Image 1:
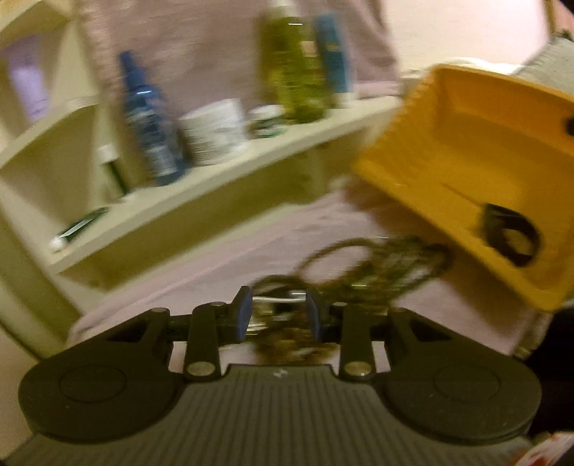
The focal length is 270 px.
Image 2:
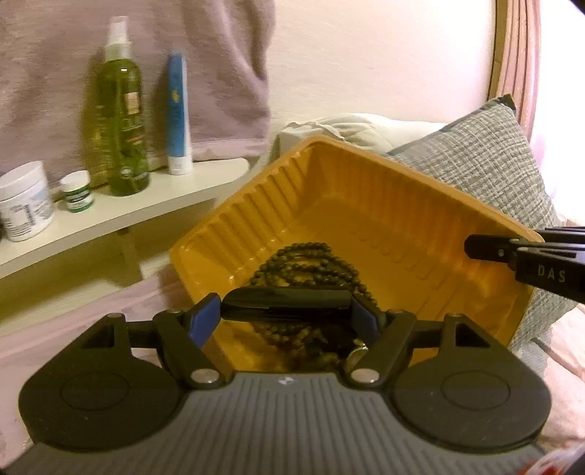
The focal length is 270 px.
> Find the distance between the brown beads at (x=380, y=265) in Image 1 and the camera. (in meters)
0.22 m
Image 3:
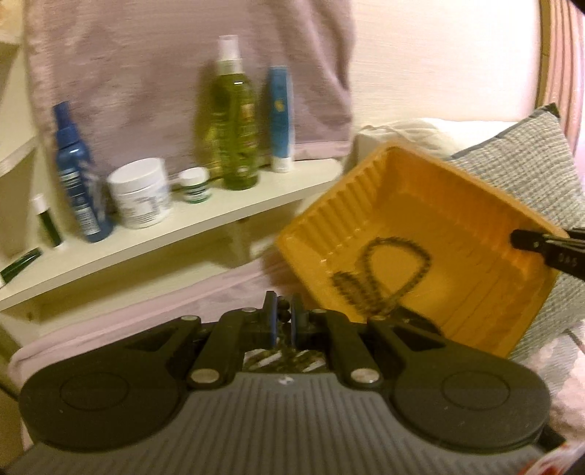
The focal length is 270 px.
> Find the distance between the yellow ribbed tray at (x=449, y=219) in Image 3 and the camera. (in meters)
0.29 m
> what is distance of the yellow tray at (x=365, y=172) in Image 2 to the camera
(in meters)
0.25 m
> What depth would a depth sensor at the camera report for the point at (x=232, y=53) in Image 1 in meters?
0.26 m
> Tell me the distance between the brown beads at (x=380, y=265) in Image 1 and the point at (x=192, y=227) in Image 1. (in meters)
0.25 m
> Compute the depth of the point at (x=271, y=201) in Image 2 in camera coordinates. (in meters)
0.29 m
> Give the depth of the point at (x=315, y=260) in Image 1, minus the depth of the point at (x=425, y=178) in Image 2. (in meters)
0.05 m
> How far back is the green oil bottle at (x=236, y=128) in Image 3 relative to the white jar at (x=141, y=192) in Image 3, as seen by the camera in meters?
0.04 m
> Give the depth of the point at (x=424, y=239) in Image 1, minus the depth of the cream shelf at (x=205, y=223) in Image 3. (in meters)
-0.04 m
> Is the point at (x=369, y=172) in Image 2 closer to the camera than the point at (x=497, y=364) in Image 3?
No
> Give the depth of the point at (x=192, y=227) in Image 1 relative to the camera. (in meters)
0.36 m
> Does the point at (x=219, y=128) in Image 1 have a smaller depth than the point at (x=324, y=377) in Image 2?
No
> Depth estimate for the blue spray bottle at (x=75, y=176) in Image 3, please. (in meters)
0.20 m
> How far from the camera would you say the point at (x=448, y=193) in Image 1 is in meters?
0.26 m
